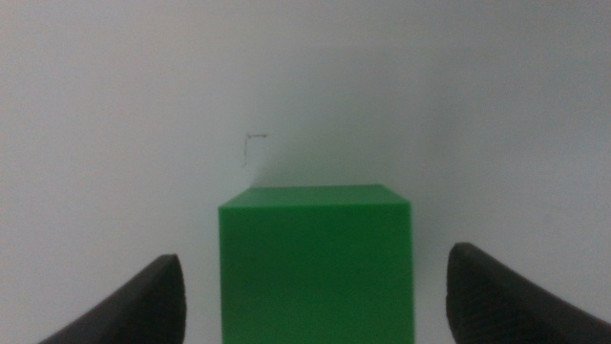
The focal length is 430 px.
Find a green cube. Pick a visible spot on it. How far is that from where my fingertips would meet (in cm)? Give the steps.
Where the fingertips would meet: pixel (323, 278), depth ≈ 11.9 cm
Green cube: pixel (317, 287), depth ≈ 10.3 cm
Ahead = object depth − fingertip depth = 10.3 − 11.9 = -1.6 cm
Right of the fingertips ≈ -0.2 cm
Down from the fingertips ≈ -0.2 cm
Total distance = √(ahead² + right² + down²) = √((-1.6)² + (-0.2)² + (-0.2)²) = 1.6 cm
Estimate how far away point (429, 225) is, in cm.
15.4
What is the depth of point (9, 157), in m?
0.159
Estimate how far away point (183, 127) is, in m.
0.156
